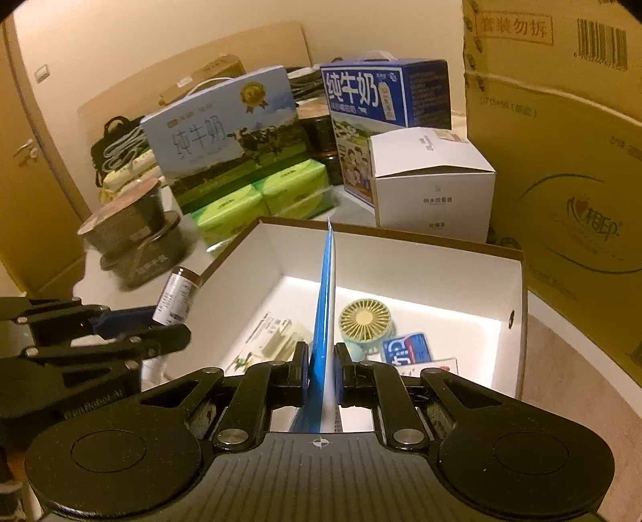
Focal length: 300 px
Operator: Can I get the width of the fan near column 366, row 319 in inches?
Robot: 2.4 inches
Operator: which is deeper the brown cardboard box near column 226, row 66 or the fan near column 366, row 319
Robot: The brown cardboard box
